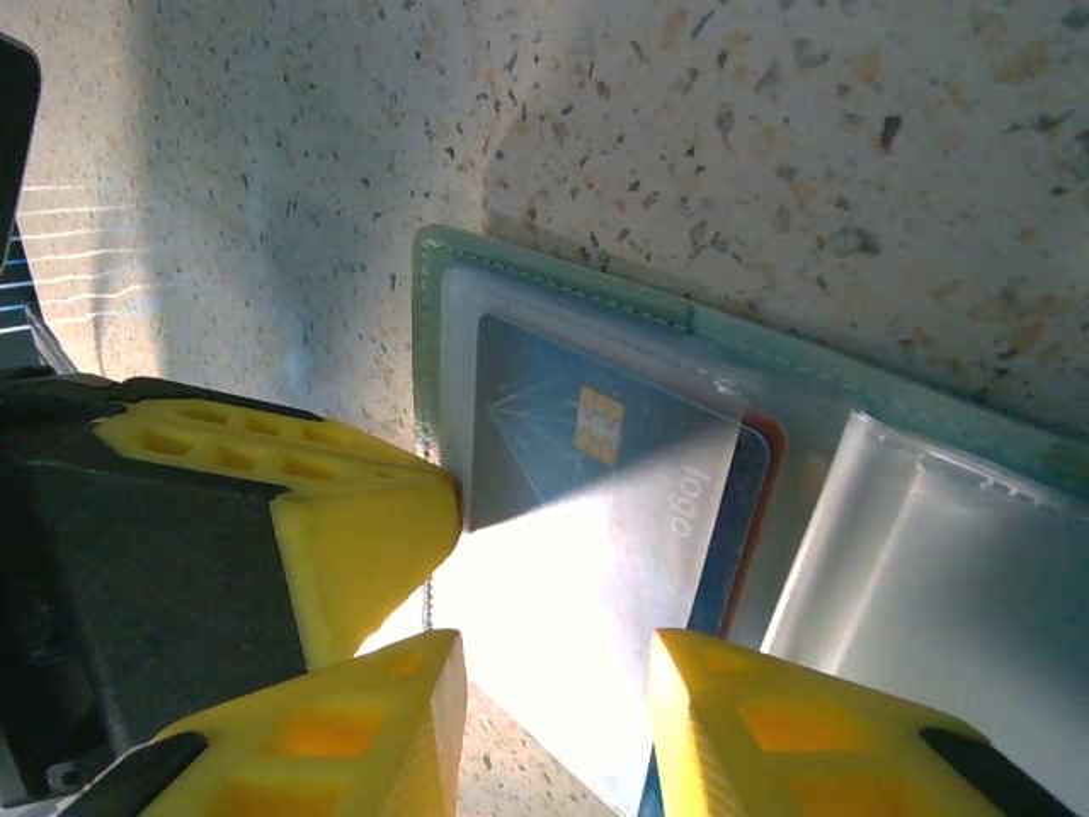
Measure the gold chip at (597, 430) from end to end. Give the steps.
True span: about 1.0 cm
Edges: (594, 457), (602, 394)
Span in the image = sqrt((602 - 594)^2 + (457 - 394)^2) = 64 px
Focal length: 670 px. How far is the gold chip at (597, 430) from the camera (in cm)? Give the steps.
Distance = focal length * true span / span in the image = 670 * 1.0 / 64 = 10.5 cm
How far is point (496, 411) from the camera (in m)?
0.12
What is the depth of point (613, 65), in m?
0.09
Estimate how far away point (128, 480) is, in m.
0.10
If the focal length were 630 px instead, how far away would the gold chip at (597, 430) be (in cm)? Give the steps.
Distance = focal length * true span / span in the image = 630 * 1.0 / 64 = 9.8 cm
